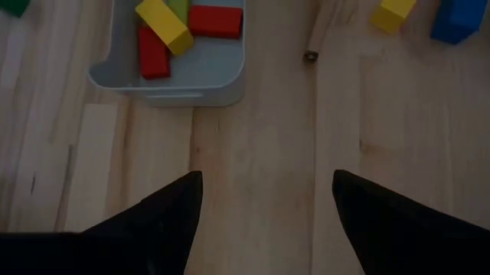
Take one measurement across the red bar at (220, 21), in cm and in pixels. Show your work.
Actual span ≈ 6.0 cm
Edges: (189, 19), (241, 23)
Apparent span = √((241 − 189)² + (23 − 19)²) = 52 px
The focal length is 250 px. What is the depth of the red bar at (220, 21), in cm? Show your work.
Distance = focal length × actual span ÷ apparent span = 250 × 6.0 ÷ 52 = 28.8 cm
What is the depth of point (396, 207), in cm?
7.0
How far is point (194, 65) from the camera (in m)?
0.289
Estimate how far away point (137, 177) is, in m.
0.278
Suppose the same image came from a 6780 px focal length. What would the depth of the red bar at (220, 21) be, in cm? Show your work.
Distance = focal length × actual span ÷ apparent span = 6780 × 6.0 ÷ 52 = 782.3 cm
